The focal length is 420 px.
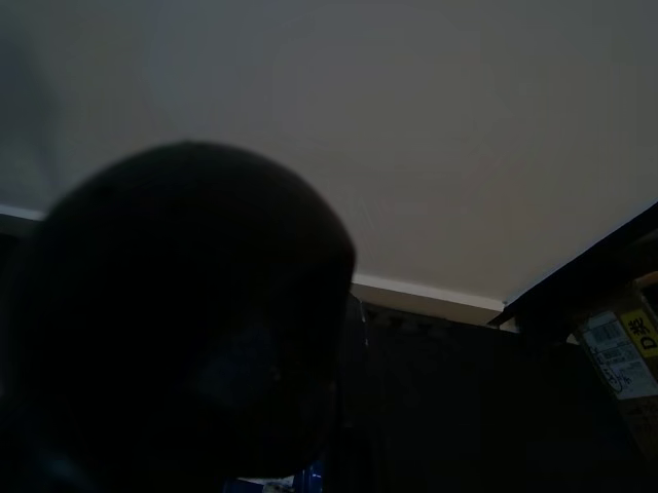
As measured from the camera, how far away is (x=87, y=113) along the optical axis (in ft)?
1.561

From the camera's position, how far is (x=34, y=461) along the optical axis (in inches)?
2.50

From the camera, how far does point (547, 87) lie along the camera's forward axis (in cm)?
36.2

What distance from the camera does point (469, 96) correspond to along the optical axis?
1.251 feet

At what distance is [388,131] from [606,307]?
53.0 cm

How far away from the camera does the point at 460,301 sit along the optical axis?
704 mm

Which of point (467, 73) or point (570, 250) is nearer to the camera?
point (467, 73)

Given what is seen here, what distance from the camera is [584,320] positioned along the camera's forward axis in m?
0.739

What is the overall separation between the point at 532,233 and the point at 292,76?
357 mm

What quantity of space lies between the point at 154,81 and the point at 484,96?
1.058ft

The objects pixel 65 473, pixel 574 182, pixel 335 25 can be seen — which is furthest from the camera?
pixel 574 182

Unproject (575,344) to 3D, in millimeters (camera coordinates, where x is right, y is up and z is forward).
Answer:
(448, -192, 762)

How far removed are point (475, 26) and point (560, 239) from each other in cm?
32.5

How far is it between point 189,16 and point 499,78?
27.2 centimetres

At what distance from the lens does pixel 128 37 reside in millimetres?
387

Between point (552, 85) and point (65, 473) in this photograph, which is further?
point (552, 85)

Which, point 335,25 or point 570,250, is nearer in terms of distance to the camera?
point 335,25

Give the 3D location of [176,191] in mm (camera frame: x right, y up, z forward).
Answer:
(-46, 14, 125)

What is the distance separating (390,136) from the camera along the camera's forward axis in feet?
1.427

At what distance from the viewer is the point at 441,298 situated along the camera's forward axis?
70.3cm

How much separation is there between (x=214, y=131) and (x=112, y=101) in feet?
0.369

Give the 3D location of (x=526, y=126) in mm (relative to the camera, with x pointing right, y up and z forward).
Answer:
(188, 108, 400)

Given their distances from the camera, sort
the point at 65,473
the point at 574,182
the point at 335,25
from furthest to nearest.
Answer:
1. the point at 574,182
2. the point at 335,25
3. the point at 65,473
